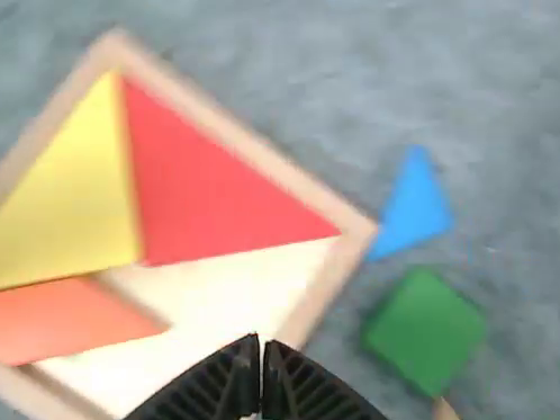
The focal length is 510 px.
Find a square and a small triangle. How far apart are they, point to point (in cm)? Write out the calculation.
Square: at (423, 329), depth ≈ 18.2 cm
Small triangle: at (414, 207), depth ≈ 18.5 cm
Difference in the image plane ≈ 4.4 cm
Depth difference = 18.5 - 18.2 = 0.3 cm
Total distance = √(difference in the image plane² + depth difference²) = √(4.4² + 0.3²) = 4.4 cm
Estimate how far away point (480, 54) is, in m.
0.197
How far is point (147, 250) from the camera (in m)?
0.176
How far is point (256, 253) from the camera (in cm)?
18.5
